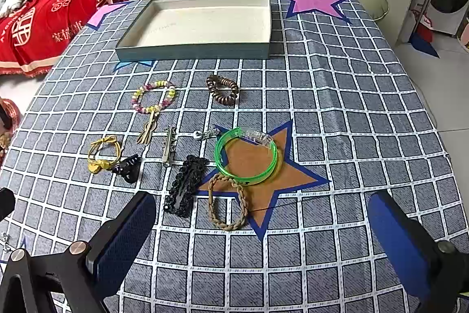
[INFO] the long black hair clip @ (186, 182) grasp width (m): 0.030
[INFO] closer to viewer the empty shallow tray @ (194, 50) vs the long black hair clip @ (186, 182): long black hair clip
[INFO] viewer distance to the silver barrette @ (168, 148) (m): 0.307
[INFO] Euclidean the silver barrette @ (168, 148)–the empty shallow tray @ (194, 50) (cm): 18.5
